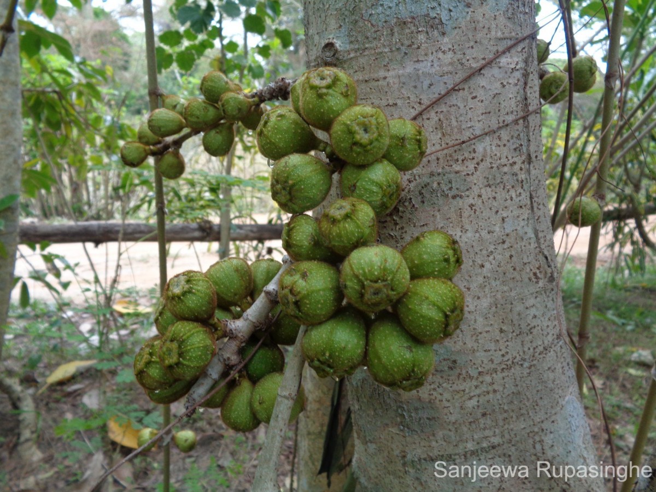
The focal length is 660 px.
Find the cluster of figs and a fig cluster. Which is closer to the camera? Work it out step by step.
Cluster of figs: pixel (323, 266), depth ≈ 34.5 cm
Fig cluster: pixel (195, 120), depth ≈ 45.5 cm
Comparison: 34.5 < 45.5
Closer to the camera: cluster of figs
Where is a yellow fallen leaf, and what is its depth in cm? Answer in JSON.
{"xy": [65, 372], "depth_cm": 116.1}
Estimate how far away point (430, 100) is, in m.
0.381
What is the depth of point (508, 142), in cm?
38.6
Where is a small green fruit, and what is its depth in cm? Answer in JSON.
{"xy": [397, 355], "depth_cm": 33.4}
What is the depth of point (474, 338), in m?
0.385
